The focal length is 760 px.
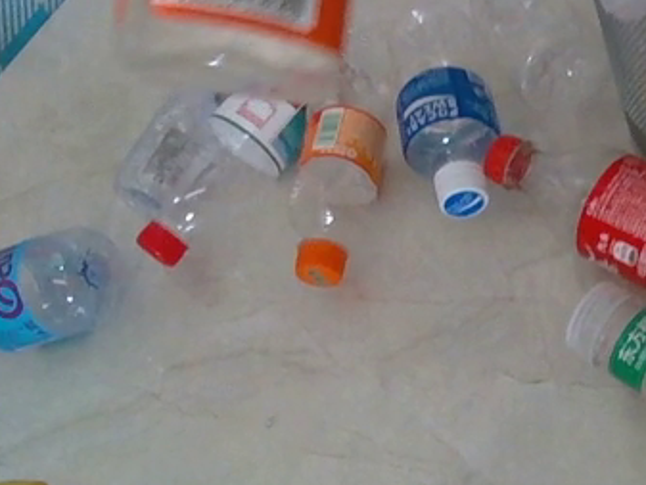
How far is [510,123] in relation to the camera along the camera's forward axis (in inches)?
19.81

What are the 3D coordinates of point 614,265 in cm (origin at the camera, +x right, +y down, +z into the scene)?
(15.1, 1.2, 37.5)

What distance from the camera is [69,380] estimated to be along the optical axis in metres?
0.545

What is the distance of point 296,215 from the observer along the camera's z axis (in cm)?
49.0

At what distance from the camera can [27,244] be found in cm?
53.0

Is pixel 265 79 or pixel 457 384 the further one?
pixel 457 384

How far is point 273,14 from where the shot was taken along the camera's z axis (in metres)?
0.178

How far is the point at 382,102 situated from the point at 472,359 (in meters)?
0.228

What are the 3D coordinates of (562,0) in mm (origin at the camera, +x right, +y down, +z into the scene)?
(180, -182, 545)

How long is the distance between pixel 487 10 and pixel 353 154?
0.633 ft

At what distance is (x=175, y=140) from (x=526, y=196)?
25.6 centimetres

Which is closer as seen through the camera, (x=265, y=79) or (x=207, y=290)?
(x=265, y=79)

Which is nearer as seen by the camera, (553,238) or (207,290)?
(553,238)

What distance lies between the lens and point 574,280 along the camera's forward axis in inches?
16.53

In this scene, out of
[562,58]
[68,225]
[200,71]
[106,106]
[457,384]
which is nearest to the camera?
[200,71]

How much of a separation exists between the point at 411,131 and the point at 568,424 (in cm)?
19.5

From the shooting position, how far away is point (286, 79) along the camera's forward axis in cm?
19.2

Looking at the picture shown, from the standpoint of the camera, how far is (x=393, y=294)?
468mm

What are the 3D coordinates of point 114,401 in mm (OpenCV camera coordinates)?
(-136, 105, 518)

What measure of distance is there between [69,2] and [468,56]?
506 mm

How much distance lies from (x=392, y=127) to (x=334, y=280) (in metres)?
0.141

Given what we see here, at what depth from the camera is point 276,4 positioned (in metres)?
0.178

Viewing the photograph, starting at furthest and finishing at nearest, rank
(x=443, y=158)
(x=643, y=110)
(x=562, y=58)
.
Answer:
(x=562, y=58) > (x=443, y=158) > (x=643, y=110)
